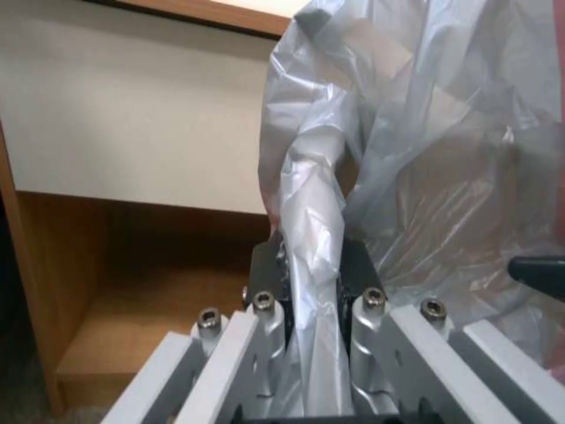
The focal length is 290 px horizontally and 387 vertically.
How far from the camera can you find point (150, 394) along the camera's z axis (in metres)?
0.07

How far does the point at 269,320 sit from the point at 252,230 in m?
0.60

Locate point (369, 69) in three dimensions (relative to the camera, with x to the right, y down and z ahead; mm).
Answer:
(40, -50, 128)

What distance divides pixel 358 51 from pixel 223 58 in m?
0.19

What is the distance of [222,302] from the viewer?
549mm

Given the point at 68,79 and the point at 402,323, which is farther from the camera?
the point at 68,79

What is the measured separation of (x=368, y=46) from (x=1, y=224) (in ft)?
1.82

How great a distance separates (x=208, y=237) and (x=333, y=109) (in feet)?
1.95

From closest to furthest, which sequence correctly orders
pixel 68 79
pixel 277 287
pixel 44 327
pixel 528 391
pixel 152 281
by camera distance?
pixel 528 391 < pixel 277 287 < pixel 68 79 < pixel 44 327 < pixel 152 281

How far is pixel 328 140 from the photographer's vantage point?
126 millimetres

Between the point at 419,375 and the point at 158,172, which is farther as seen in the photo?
the point at 158,172

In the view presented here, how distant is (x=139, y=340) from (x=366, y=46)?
0.47 metres

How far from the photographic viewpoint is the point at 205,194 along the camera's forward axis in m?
0.33

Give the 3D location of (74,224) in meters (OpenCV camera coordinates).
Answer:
(-0.301, 0.010, 0.410)

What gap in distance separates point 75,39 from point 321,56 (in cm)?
26.0

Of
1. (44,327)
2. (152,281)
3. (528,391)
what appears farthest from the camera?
(152,281)

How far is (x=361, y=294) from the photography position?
102mm

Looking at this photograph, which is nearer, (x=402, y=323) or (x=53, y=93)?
(x=402, y=323)

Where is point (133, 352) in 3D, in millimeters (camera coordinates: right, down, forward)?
(-231, 160, 442)

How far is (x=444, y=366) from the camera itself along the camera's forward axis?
6.9 cm

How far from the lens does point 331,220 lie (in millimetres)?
113

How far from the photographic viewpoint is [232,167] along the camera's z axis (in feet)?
1.07

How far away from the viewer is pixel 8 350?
17.91 inches
